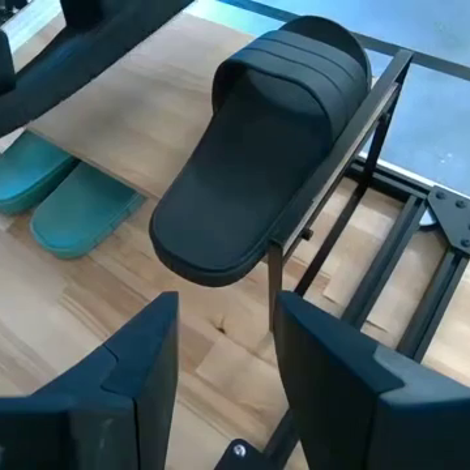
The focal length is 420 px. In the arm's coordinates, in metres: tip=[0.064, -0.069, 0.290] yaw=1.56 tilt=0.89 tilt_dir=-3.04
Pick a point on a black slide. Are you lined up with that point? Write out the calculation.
Black slide: pixel (213, 227)
Spot straight below the gripper: (250, 428)
Gap right in the image ≈ -0.014 m
Gap up in the image ≈ 0.105 m
Image right, in the arm's axes = (cos(yaw), sin(yaw)) = (cos(1.56), sin(1.56)) = (0.011, 1.000)
Image up, in the arm's axes = (-sin(yaw), cos(yaw)) = (-1.000, 0.011)
Move = gap right × image right + gap up × image up = -0.014 × (0.011, 1.000) + 0.105 × (-1.000, 0.011) = (-0.105, -0.013) m
Target = tip + move = (0.064, -0.069) + (-0.105, -0.013) = (-0.041, -0.082) m
Distance to move = √((-0.105)² + (-0.013)²) = 0.106 m
Lined up (within 0.02 m)? 0.106 ≥ 0.02, so no
